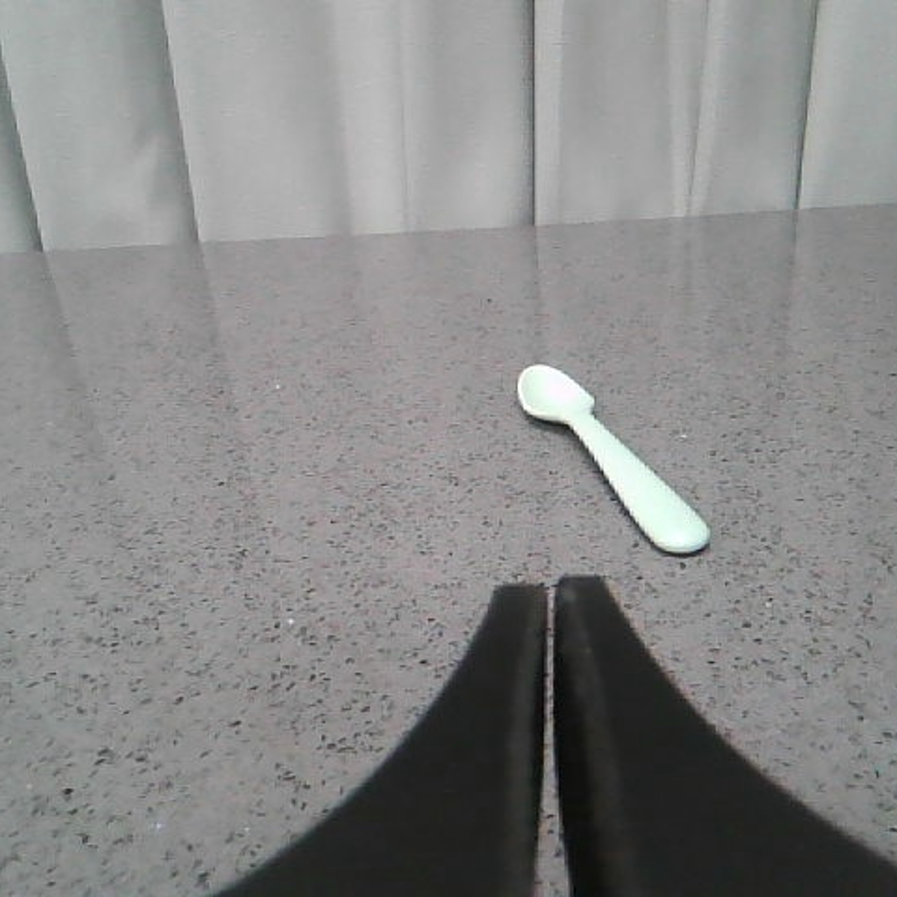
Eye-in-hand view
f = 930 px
- How far forward is the spoon at (612, 458), measured from the fingertips along where the gripper points?
- 239mm
- Checking alignment with the spoon at (612, 458): does the arm go left or right?
- right
